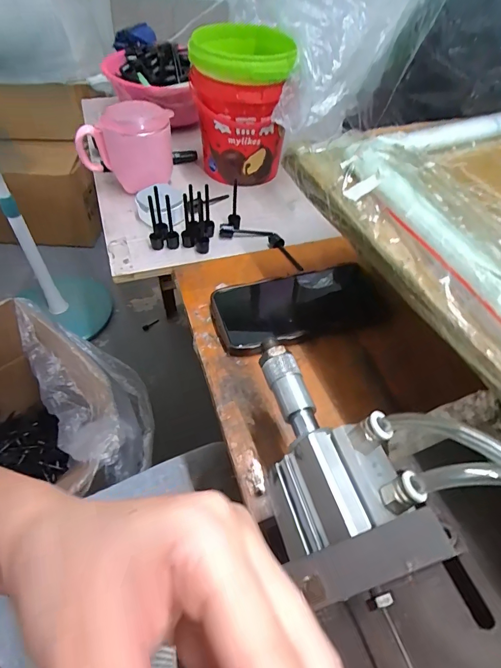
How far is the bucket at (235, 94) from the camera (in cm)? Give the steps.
Edges: (244, 23), (244, 186)
Real span ≈ 21.5 cm
Span in pixels = 186 − 23 = 163 px
Focal length ≈ 390 px
Depth = focal length × real span / span in pixels = 390 × 21.5 / 163 = 51.4 cm
